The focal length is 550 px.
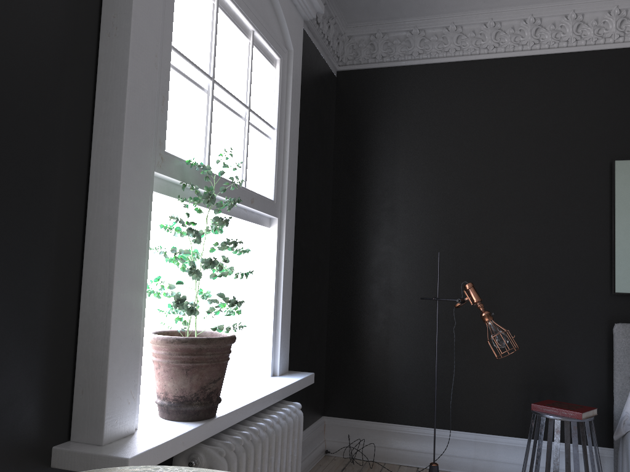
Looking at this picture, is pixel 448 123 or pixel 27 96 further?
pixel 448 123

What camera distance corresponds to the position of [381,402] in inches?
188

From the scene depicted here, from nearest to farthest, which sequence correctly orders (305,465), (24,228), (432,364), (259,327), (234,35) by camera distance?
(24,228) → (234,35) → (259,327) → (305,465) → (432,364)

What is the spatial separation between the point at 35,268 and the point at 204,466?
40.2 inches

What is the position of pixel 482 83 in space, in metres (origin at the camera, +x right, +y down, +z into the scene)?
(1.46, -1.42, 4.75)

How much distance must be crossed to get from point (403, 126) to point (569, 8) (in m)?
1.62

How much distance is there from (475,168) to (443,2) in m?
1.41

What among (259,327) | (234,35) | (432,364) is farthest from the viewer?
(432,364)

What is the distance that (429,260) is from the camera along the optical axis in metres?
4.75

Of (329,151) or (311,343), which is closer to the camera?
(311,343)

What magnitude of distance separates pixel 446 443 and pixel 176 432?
3.15m

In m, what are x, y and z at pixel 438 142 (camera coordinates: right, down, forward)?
(1.09, -0.92, 4.81)

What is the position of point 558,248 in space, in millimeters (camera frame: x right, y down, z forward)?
(1992, 14, 4454)

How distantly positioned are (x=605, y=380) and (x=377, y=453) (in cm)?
194

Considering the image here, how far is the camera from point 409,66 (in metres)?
4.95

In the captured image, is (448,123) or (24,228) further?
(448,123)

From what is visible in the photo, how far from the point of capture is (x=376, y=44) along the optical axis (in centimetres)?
498

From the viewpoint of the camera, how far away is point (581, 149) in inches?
176

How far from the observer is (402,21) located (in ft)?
16.1

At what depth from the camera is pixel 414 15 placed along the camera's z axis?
4.81m

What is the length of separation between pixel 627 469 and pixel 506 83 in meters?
3.13

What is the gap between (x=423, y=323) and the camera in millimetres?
4717

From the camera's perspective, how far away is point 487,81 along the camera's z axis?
4733mm
